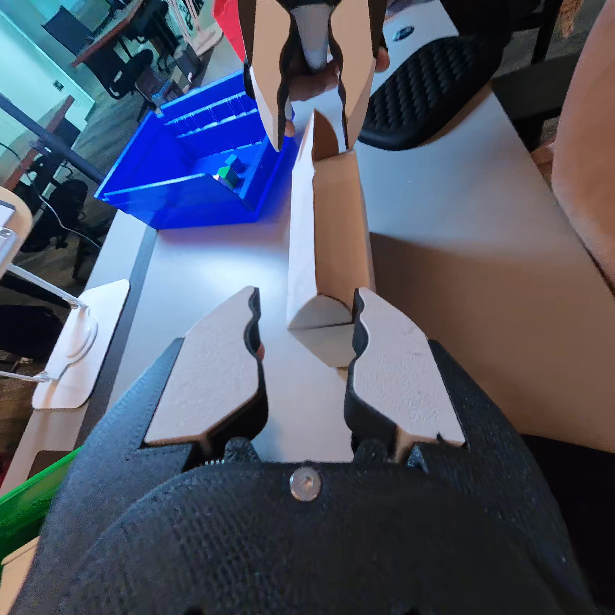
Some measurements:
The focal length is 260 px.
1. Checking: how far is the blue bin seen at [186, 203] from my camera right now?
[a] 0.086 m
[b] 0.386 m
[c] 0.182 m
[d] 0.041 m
b
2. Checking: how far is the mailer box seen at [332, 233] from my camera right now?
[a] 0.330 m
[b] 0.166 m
b
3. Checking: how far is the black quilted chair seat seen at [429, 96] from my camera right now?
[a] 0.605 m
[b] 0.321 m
b
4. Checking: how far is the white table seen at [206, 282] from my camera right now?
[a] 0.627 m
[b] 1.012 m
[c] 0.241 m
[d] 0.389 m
d
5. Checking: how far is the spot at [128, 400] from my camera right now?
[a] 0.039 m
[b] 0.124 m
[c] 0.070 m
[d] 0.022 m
c
